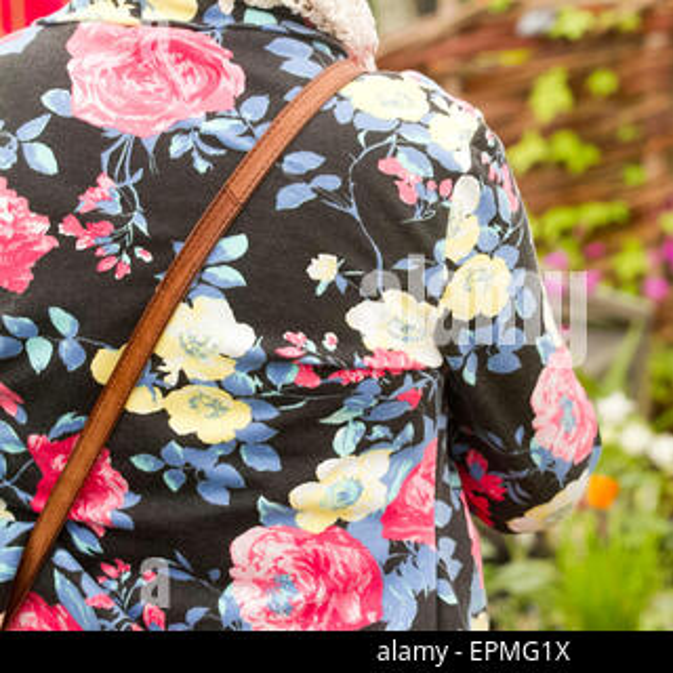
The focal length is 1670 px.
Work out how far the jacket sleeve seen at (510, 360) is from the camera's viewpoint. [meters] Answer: The camera sees the jacket sleeve seen at (510, 360) at a depth of 1.20m.
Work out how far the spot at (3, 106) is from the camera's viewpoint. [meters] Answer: The camera sees the spot at (3, 106) at a depth of 1.15m.
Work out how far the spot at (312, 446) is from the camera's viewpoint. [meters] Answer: The camera sees the spot at (312, 446) at a depth of 1.17m.
